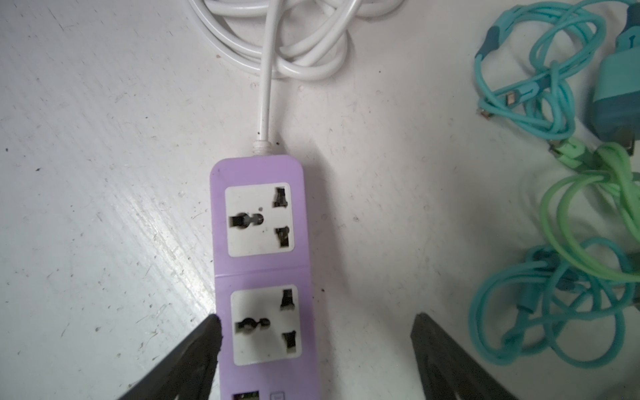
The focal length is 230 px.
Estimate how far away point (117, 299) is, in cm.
13.6
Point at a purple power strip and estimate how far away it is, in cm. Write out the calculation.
Location: (260, 269)
Opposite edges: (214, 281), (311, 276)
Apparent size = √((311 - 214)² + (281 - 276)²) = 97 px
Physical size ≈ 4.9 cm
Depth = focal length × physical size / apparent size = 230 × 4.9 / 97 = 11.6 cm
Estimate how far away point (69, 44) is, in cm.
14.4
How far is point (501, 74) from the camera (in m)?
0.167
